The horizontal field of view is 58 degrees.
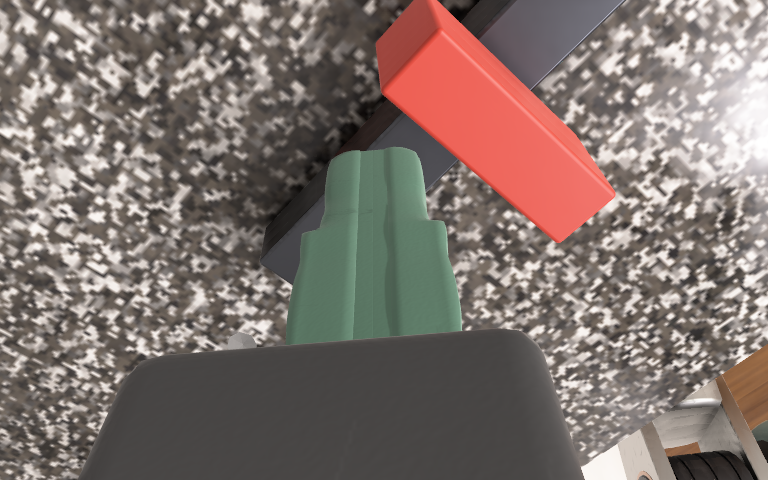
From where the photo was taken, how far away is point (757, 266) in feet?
1.302

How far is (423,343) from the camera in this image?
5.0cm

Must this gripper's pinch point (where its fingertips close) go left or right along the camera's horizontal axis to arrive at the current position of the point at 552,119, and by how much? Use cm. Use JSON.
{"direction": "right", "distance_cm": 7.0}

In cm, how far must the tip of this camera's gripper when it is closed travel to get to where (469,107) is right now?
8.4

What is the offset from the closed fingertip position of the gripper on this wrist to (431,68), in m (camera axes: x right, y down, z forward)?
(0.018, -0.043, 0.063)

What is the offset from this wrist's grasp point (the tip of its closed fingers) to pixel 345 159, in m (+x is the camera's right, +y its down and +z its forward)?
(-0.007, -0.004, -0.010)

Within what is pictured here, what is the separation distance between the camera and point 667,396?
0.450 meters

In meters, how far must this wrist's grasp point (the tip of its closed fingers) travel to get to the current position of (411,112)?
0.078

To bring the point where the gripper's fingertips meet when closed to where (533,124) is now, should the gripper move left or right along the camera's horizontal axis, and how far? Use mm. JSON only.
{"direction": "right", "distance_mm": 55}

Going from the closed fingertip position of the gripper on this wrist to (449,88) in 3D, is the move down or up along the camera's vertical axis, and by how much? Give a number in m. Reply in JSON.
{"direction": "up", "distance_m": 0.037}

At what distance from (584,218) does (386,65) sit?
0.096 metres

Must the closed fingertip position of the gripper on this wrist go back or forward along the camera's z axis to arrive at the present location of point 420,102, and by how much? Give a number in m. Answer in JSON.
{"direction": "forward", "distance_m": 0.070}

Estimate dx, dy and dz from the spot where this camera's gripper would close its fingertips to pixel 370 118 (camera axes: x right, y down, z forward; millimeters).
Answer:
(-5, -44, 166)

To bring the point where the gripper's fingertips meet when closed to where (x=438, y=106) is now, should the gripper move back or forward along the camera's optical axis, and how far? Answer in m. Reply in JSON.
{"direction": "forward", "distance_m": 0.071}

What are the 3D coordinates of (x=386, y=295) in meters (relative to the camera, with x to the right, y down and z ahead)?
(0.000, 0.009, 0.111)

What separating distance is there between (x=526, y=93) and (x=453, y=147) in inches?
1.94

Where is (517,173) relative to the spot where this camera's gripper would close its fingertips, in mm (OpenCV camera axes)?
(51, -10, 86)

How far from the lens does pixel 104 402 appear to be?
0.431 meters

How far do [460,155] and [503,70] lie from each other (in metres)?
0.047

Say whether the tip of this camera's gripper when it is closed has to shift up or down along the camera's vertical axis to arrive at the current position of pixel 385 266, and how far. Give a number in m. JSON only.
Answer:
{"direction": "down", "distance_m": 0.019}
